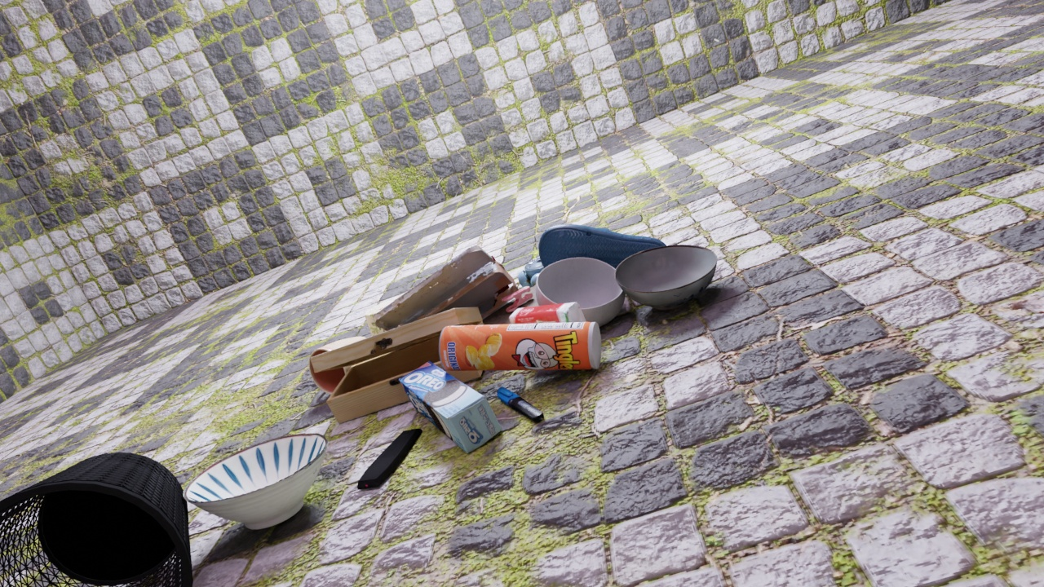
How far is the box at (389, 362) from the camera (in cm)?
117.8
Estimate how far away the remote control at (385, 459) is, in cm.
96.4
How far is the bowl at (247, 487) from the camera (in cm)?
93.4
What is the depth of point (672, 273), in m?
1.05
